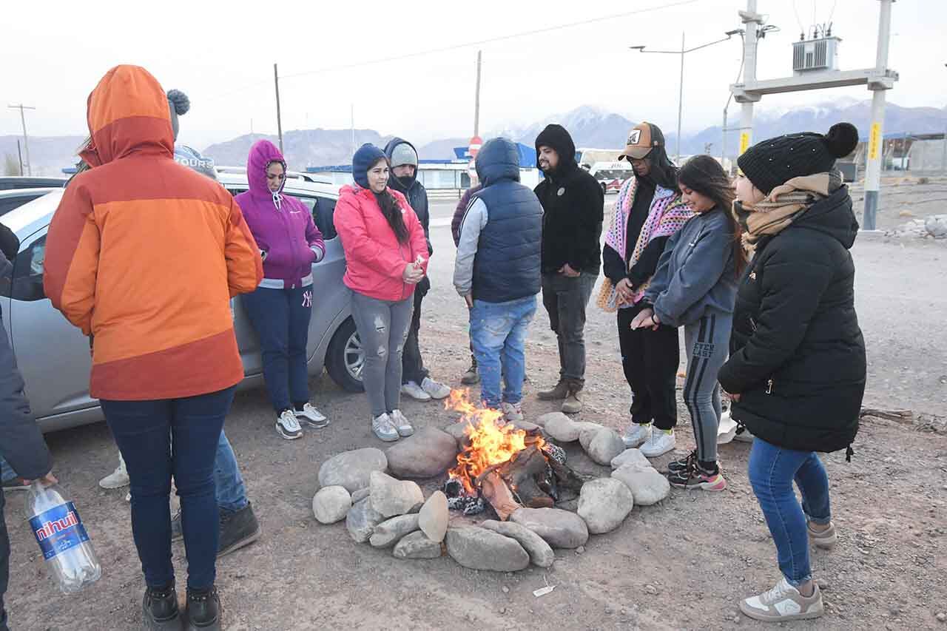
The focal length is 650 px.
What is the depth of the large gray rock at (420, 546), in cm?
325.2
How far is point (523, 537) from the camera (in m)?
3.207
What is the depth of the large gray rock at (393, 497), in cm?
352.0
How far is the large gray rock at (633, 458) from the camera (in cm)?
410.9
